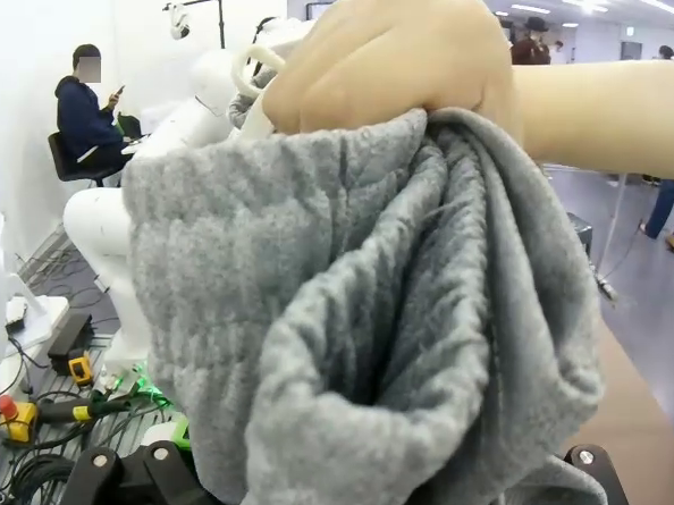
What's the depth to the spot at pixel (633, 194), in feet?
Around 11.3ft.
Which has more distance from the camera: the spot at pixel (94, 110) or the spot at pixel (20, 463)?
The spot at pixel (94, 110).
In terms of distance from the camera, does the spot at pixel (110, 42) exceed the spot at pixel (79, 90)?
Yes.
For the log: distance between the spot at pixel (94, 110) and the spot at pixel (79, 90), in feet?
Around 0.6ft.
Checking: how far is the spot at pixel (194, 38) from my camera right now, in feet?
Around 7.0ft.
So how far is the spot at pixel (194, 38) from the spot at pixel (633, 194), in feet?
Around 13.6ft.
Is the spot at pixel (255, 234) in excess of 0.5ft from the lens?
No.
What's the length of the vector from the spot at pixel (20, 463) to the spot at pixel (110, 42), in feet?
Around 11.8ft.
